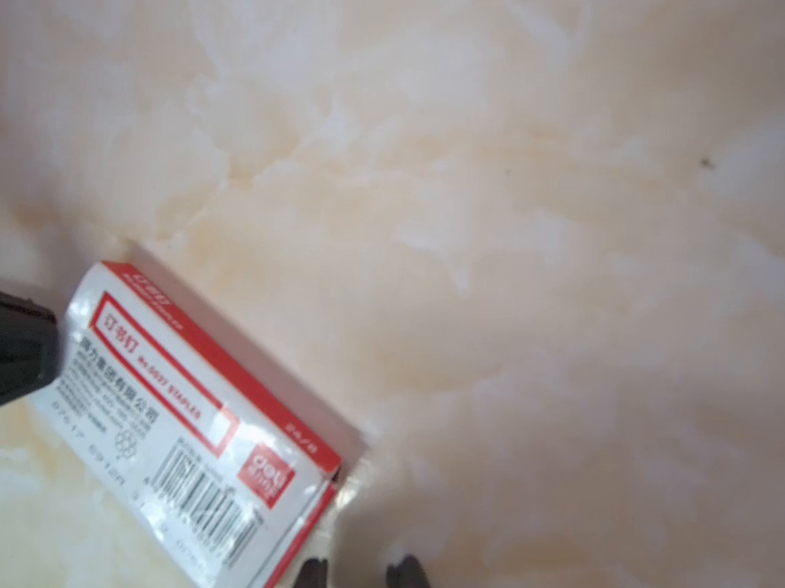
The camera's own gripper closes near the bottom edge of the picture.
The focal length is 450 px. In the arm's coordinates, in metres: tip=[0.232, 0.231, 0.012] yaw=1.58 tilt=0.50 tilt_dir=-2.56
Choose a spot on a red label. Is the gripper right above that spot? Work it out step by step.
Red label: pixel (265, 472)
Spot straight below the gripper: (362, 568)
Offset right in the picture: about -0.018 m
Offset up in the picture: about 0.022 m
Picture right, in the arm's axes = (cos(yaw), sin(yaw)) = (cos(1.58), sin(1.58)) = (-0.009, 1.000)
Picture up, in the arm's axes = (-sin(yaw), cos(yaw)) = (-1.000, -0.009)
Move = offset right * picture right + offset up * picture up = -0.018 * (-0.009, 1.000) + 0.022 * (-1.000, -0.009) = (-0.022, -0.018) m
Target = tip + move = (0.232, 0.231) + (-0.022, -0.018) = (0.210, 0.213) m
Length of the move = sqrt((-0.022)^2 + (-0.018)^2) = 0.028 m
Lined up (within 0.02 m)? 0.028 >= 0.02, so no
